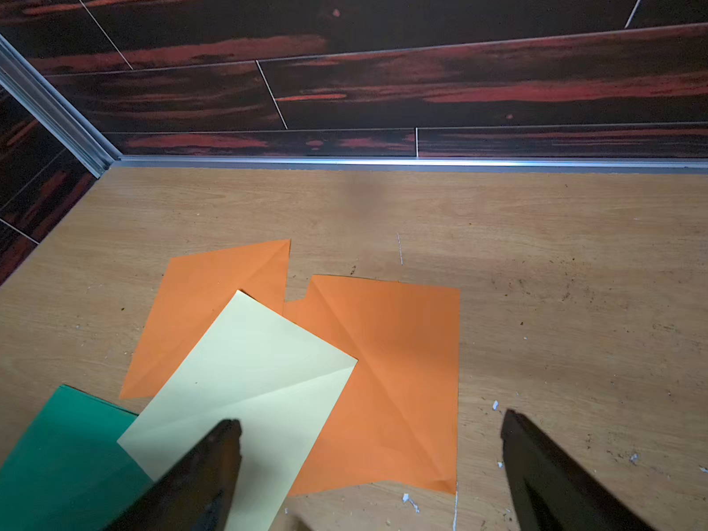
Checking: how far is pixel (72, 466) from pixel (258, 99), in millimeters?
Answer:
~499 millimeters
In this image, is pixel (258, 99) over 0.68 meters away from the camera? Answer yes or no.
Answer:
no
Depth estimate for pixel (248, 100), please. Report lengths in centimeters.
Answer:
It's roughly 49.4 centimeters from the lens.
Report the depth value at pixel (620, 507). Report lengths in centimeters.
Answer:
Around 5.9 centimeters.
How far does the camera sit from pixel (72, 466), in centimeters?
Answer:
32.6 centimeters or so.
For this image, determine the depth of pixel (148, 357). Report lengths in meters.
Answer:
I'd say 0.379 meters.
